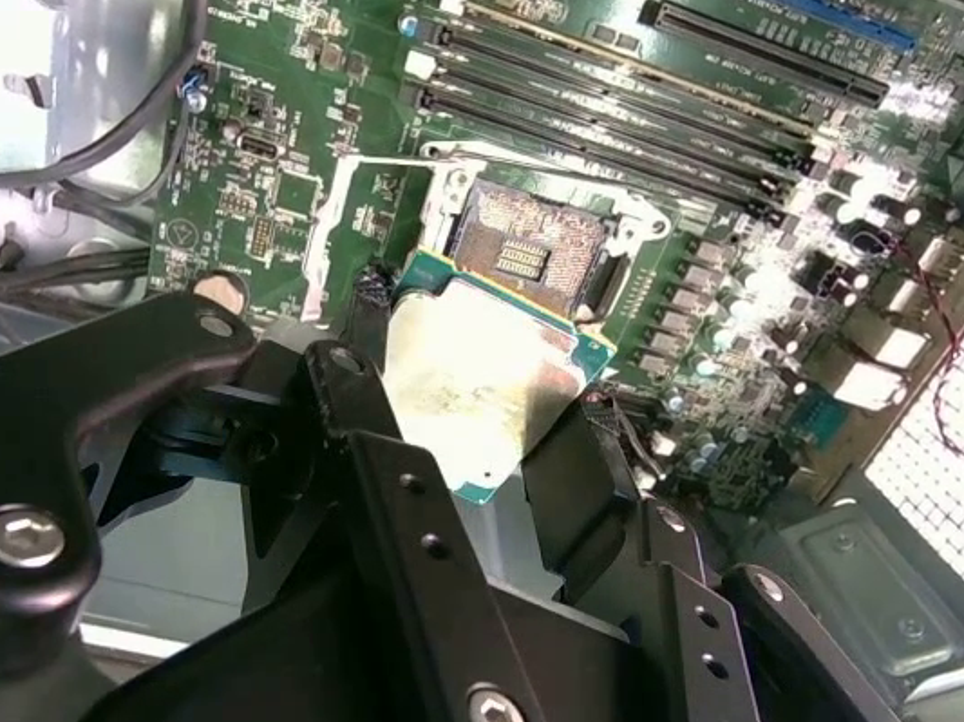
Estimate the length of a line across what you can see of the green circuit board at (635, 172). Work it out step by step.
Actual size ≈ 27.7 cm
Edge pixels: (211, 10), (883, 267)
Size in the image = √((883 - 211)² + (267 - 10)²) = 719 px
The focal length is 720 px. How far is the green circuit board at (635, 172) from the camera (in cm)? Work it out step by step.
Depth = focal length · actual size / size in the image = 720 · 27.7 / 719 = 27.7 cm
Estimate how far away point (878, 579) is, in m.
0.264
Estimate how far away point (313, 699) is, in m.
0.066
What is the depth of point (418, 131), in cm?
26.3
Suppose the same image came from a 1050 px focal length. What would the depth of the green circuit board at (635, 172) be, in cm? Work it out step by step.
Depth = focal length · actual size / size in the image = 1050 · 27.7 / 719 = 40.5 cm
